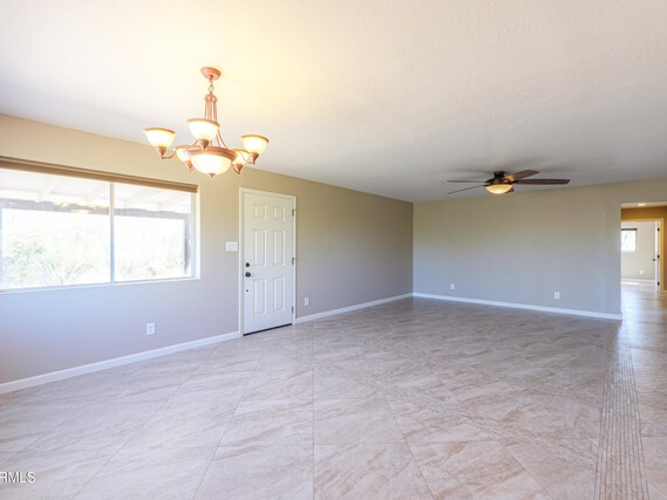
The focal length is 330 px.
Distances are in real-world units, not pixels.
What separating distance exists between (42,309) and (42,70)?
2.14m

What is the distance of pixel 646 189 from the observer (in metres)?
5.58

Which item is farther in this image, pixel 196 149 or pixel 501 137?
pixel 501 137

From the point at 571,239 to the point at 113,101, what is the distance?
24.1 ft

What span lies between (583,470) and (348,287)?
475 centimetres

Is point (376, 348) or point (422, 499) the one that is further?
point (376, 348)

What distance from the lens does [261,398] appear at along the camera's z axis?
9.32ft

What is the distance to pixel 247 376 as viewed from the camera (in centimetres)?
332

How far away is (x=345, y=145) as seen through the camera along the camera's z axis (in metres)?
3.84

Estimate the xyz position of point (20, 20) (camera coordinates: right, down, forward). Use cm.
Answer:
(-168, -123, 173)

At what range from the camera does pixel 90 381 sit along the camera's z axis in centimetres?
316

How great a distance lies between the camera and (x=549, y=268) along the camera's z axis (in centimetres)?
659

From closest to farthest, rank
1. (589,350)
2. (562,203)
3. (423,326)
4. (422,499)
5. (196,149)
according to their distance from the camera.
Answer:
(422,499) → (196,149) → (589,350) → (423,326) → (562,203)

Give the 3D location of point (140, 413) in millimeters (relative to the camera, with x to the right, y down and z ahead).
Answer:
(-1532, 1297, 2571)

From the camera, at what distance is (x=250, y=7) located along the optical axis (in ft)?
5.40

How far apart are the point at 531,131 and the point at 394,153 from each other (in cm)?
147

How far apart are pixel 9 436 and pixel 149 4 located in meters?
2.93

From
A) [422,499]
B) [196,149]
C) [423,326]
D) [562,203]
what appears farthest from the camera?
[562,203]

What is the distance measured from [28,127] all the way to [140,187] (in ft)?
3.50

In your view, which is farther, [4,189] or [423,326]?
[423,326]

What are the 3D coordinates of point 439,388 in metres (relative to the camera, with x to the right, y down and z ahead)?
(0.97, 1.28, 3.07)

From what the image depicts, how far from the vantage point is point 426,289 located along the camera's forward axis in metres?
8.33

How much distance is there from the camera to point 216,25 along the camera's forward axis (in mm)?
1770
